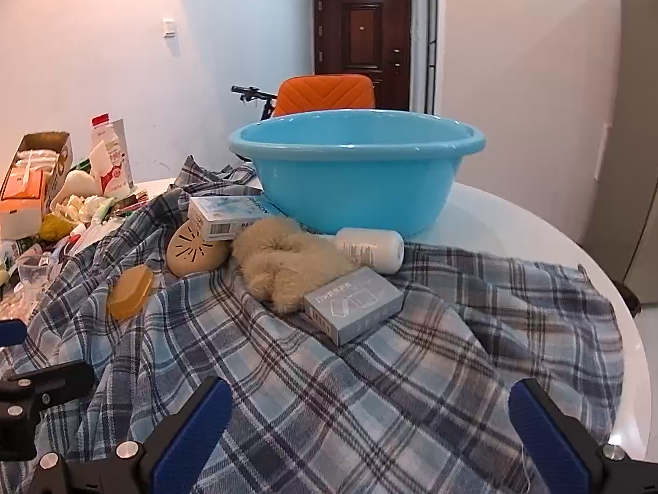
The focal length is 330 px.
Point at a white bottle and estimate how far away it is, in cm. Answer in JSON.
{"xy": [372, 247], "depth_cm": 28.6}
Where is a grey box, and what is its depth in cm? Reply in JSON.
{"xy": [353, 304], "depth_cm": 24.9}
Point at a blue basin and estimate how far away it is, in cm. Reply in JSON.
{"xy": [359, 173], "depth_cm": 27.8}
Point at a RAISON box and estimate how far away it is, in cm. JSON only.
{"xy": [229, 215], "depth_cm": 28.4}
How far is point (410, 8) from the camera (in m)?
2.88
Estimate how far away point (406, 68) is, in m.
3.40
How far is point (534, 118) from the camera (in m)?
1.35
